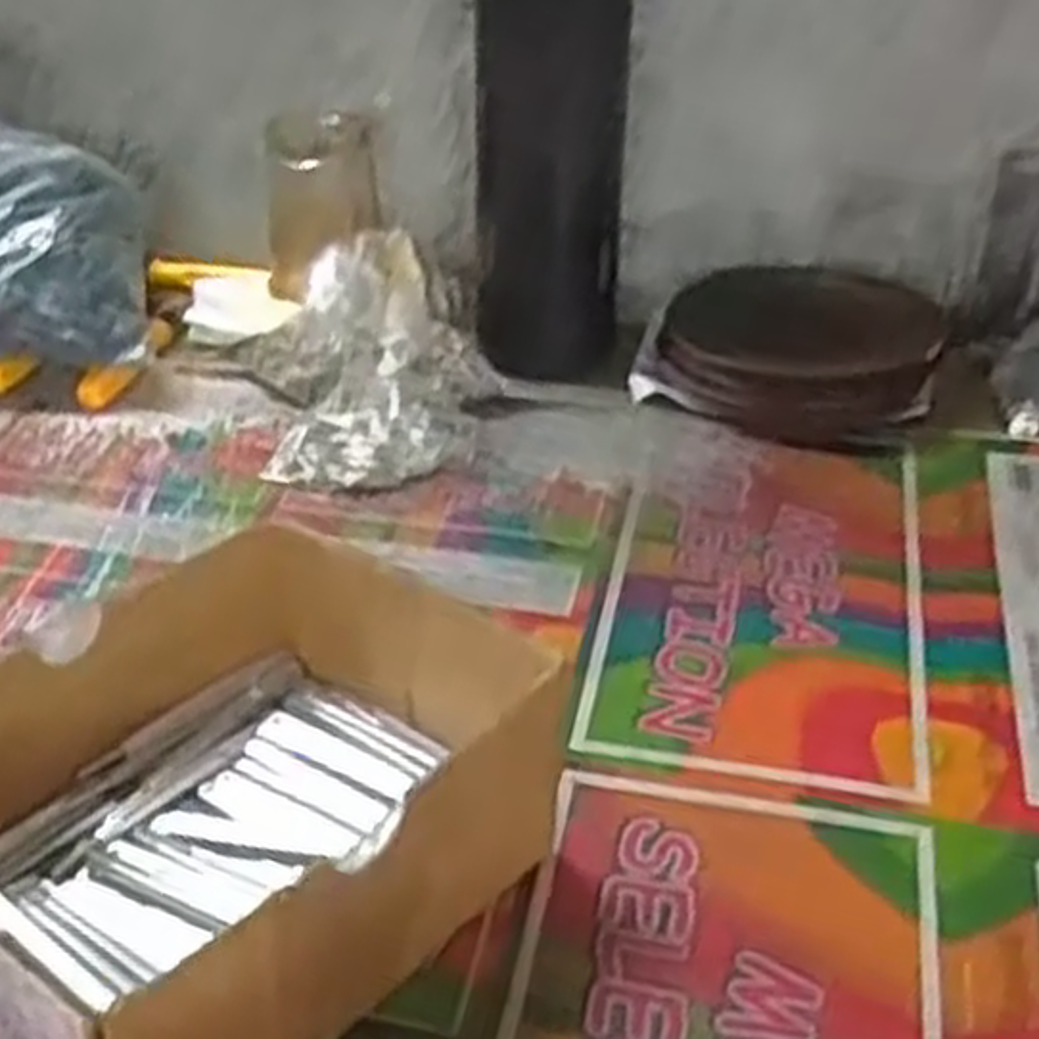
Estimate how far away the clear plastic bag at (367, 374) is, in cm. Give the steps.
Opposite edges: (367, 231), (367, 489)
Actual size ≈ 11.1 cm
Size in the image = 489 - 231 = 258 px
Focal length ≈ 1440 px
Depth = focal length × actual size / size in the image = 1440 × 11.1 / 258 = 62.0 cm
